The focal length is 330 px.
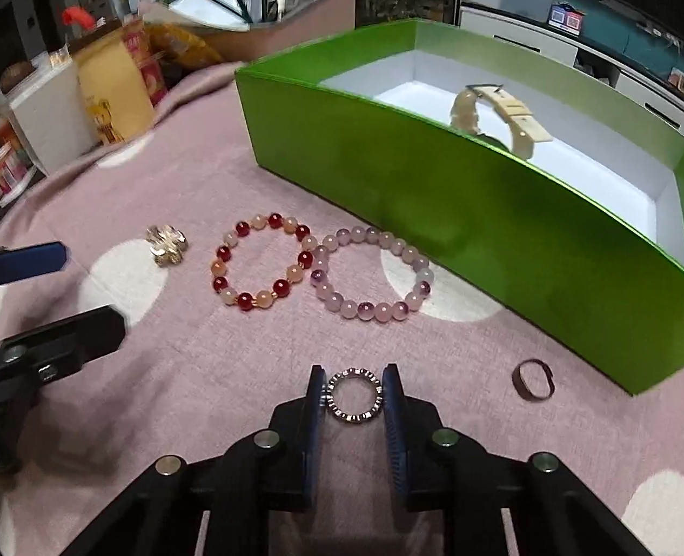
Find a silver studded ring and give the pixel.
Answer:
(354, 418)

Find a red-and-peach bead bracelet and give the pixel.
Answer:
(245, 300)

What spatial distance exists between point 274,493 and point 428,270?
0.12 meters

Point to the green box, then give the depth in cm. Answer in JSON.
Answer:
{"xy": [497, 232], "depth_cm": 12.2}

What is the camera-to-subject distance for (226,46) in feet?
1.07

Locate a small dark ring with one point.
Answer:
(520, 380)

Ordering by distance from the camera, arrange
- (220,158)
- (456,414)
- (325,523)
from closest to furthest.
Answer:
(325,523) < (456,414) < (220,158)

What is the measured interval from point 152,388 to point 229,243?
87 mm

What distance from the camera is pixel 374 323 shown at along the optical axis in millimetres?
148

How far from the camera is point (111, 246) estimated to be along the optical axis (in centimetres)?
19.0

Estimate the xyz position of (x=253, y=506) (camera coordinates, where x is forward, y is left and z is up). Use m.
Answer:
(0.051, 0.018, -0.043)

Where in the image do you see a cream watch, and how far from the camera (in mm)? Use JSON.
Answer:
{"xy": [513, 118], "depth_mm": 153}

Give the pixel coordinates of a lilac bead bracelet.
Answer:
[366,310]

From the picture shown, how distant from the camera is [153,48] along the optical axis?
0.30 metres

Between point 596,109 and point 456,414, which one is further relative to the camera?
point 596,109

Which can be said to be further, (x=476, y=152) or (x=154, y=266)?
(x=154, y=266)

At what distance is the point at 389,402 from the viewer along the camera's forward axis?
0.10m

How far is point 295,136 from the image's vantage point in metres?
0.17

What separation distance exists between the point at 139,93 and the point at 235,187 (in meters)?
0.20

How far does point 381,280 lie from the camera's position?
0.527 ft

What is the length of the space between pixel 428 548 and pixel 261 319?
4.83 inches

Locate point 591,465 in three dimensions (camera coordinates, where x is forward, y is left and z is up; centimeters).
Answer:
(9.7, -10.9, -8.2)

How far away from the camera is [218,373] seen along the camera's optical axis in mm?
137
